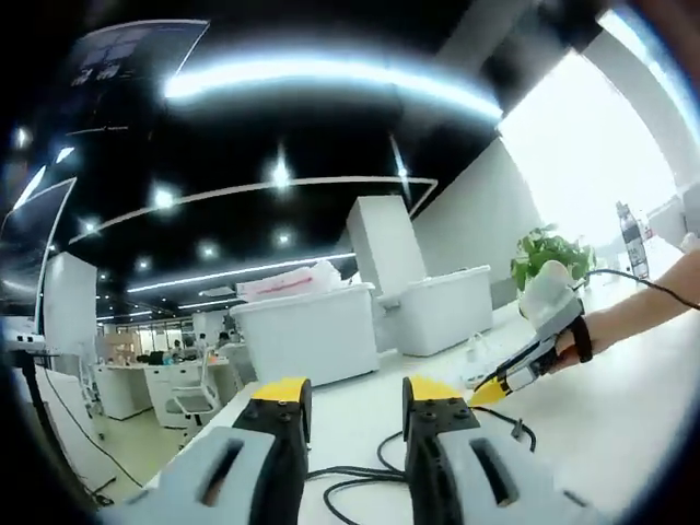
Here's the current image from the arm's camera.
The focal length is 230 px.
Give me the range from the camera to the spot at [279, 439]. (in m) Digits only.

0.05

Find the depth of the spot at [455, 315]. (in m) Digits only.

0.71

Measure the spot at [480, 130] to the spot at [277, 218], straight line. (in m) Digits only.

3.45

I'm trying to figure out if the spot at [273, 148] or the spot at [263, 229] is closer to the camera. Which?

spot at [273, 148]

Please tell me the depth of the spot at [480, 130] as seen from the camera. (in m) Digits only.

2.37

